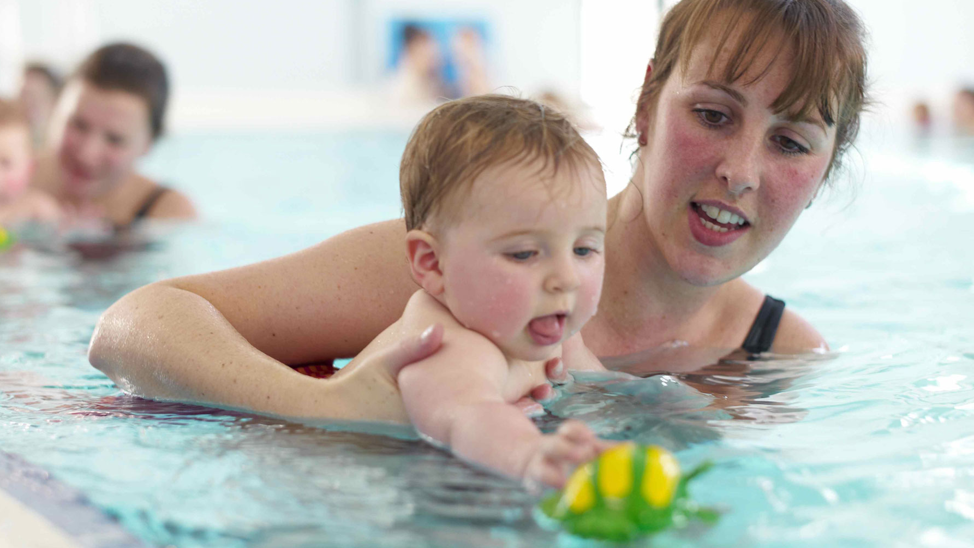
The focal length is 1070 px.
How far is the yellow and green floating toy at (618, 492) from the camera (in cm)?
130.7
